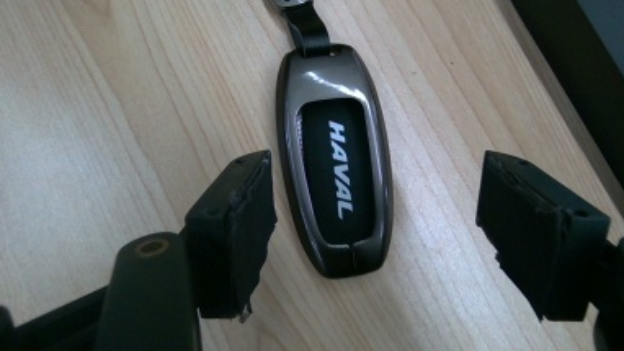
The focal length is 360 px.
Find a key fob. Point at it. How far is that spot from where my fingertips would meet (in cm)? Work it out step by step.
Where the fingertips would meet: at (373, 175), depth ≈ 11.2 cm
Key fob: at (330, 126), depth ≈ 13.4 cm
Forward = object depth − fingertip depth = 13.4 − 11.2 = 2.2 cm
Right of the fingertips ≈ -1.4 cm
Down from the fingertips ≈ -1.7 cm
Total distance = √(forward² + right² + down²) = √(2.2² + (-1.4)² + (-1.7)²) = 3.1 cm
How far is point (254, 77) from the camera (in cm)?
14.9
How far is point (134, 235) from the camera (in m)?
0.137
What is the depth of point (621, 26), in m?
0.172
